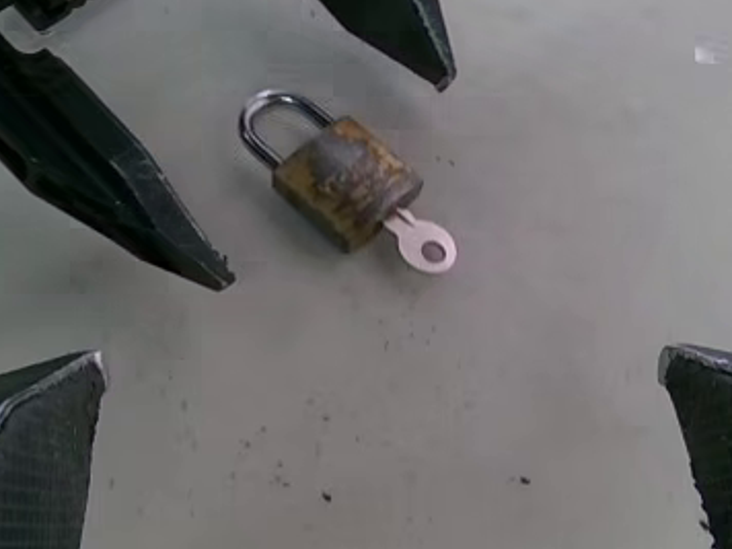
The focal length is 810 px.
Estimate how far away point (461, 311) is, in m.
0.177
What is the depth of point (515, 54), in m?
0.208
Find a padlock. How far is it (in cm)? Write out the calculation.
Location: (344, 177)
Edges: (314, 223), (384, 145)
Apparent span = √((384 − 314)² + (223 − 145)²) = 105 px
Physical span ≈ 2.4 cm
Depth = focal length × physical span ÷ apparent span = 810 × 2.4 ÷ 105 = 18.5 cm
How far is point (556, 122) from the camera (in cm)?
19.9
